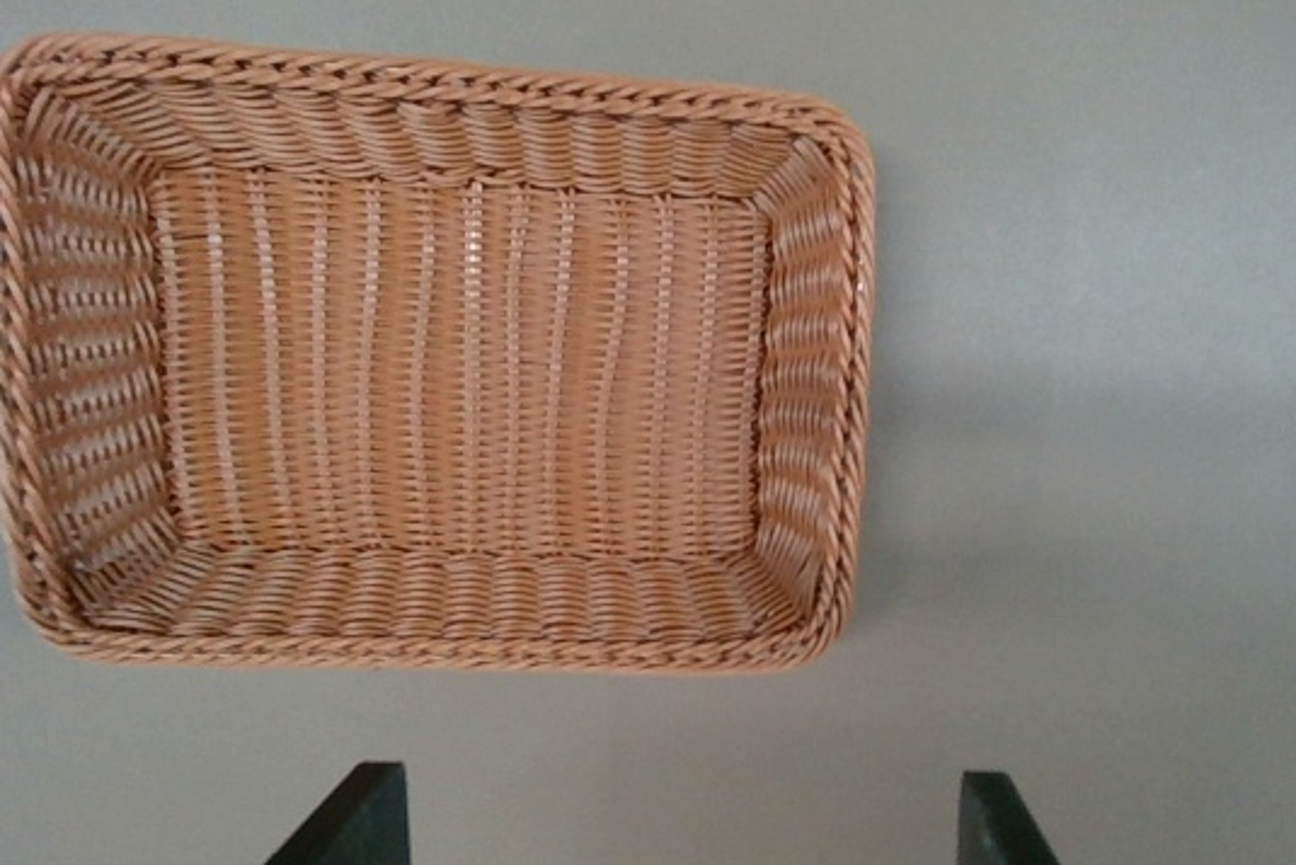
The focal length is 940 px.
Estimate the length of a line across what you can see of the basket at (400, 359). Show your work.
Physical size ≈ 24.5 cm
Edges: (405, 664), (430, 62)
Apparent size = √((430 − 405)² + (664 − 62)²) = 603 px
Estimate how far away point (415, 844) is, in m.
0.47
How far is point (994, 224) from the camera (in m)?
0.46
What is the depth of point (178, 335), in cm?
41.7
